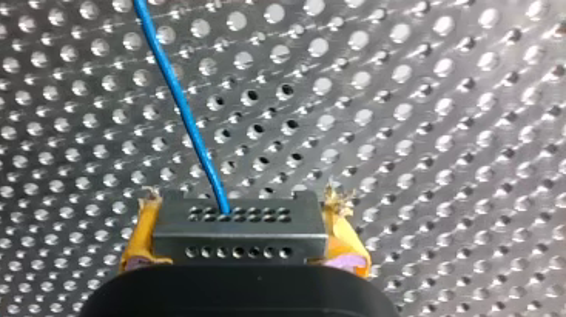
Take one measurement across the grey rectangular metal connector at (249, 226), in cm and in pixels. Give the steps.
Actual size ≈ 4.3 cm
Opposite edges: (156, 226), (323, 226)
Size in the image = 323 − 156 = 167 px
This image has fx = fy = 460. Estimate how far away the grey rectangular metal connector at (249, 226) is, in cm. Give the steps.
Depth = focal length × actual size ÷ size in the image = 460 × 4.3 ÷ 167 = 11.8 cm
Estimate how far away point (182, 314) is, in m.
0.076
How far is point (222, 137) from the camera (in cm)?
27.4
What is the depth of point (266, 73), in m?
0.250
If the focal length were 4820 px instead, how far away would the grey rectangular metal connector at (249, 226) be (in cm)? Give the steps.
Depth = focal length × actual size ÷ size in the image = 4820 × 4.3 ÷ 167 = 124.1 cm
